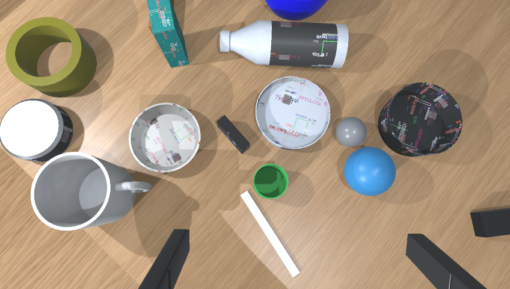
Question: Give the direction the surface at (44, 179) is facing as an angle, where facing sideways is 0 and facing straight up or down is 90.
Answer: 0°

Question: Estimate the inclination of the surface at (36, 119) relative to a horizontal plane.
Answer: 0°

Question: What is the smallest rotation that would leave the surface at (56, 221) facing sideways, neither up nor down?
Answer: 1°

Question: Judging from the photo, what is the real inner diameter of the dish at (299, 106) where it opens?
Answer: 10.6 cm

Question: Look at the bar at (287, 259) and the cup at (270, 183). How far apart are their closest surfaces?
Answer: 0.9 cm

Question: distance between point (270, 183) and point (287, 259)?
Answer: 10.5 cm

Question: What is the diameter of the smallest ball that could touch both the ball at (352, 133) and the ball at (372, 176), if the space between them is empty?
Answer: 0.7 cm

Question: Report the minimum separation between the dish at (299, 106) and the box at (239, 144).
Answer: 2.5 cm

